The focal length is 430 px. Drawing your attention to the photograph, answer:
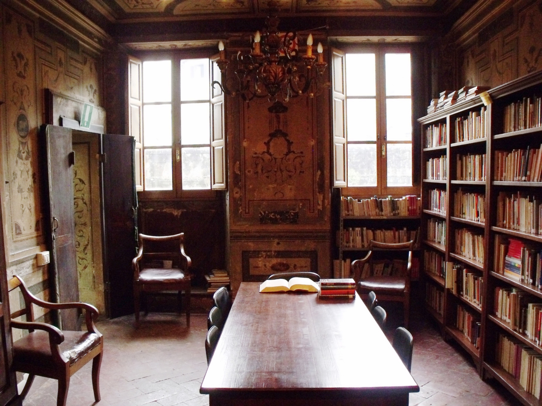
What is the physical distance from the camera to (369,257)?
201 inches

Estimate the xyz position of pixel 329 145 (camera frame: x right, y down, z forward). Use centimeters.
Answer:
(73, -72, 540)

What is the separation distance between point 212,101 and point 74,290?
111 inches

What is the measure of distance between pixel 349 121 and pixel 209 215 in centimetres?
225

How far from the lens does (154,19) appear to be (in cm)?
541

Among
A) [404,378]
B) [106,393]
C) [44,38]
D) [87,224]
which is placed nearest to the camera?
[404,378]

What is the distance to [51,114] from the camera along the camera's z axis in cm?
420

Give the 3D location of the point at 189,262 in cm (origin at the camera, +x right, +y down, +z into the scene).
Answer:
(-98, 71, 520)

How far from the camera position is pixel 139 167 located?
579cm

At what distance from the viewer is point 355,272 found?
16.9 ft

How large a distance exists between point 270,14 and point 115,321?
3.91 m

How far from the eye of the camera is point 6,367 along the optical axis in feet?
9.53

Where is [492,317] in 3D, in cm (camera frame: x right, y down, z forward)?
(178, 92, 347)

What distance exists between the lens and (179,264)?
19.1 feet

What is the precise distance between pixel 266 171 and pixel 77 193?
7.64ft

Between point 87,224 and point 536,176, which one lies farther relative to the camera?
point 87,224

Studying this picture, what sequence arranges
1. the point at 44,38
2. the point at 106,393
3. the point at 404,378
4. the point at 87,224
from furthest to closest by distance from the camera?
the point at 87,224, the point at 44,38, the point at 106,393, the point at 404,378

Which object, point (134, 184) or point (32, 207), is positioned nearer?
point (32, 207)

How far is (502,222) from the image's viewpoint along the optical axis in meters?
3.39

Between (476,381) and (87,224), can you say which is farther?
(87,224)

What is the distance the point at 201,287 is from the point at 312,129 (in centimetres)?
257

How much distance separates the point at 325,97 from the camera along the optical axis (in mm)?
5371

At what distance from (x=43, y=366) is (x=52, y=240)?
1496 mm
